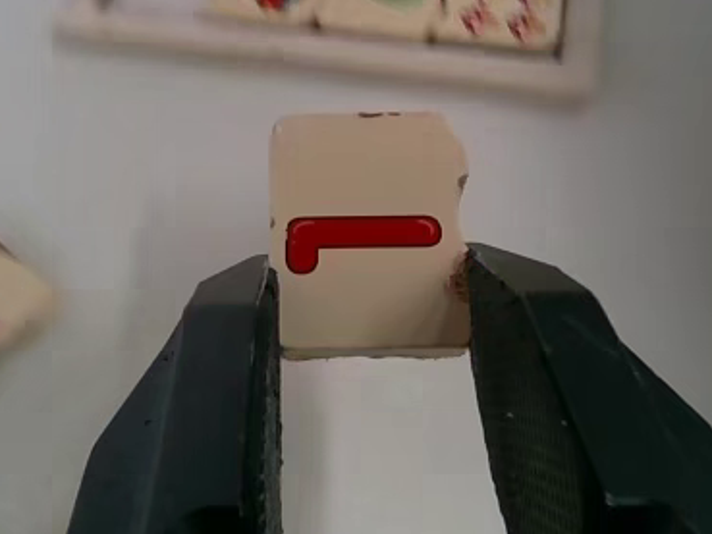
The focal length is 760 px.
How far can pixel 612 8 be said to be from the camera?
0.178 m

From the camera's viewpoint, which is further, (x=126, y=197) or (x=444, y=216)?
(x=126, y=197)

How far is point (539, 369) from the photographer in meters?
0.074

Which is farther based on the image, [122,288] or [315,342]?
[122,288]

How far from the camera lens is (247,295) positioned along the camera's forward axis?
8.5 cm

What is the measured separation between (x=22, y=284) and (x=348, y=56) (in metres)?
0.085

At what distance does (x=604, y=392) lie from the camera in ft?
0.230

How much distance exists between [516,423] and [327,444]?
0.059 m

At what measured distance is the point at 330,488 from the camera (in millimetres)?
133

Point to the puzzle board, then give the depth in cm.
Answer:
[336,53], 16.9 cm

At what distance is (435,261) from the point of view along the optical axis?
0.327 ft

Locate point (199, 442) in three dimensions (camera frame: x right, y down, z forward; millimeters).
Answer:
(-13, 15, 65)

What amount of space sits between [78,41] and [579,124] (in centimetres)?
11.9

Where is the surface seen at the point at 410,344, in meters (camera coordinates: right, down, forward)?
(0.007, 0.010, 0.100)

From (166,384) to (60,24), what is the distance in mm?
139

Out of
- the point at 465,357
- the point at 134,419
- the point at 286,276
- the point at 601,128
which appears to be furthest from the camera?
the point at 601,128

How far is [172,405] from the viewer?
69mm

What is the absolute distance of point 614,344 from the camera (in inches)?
2.96
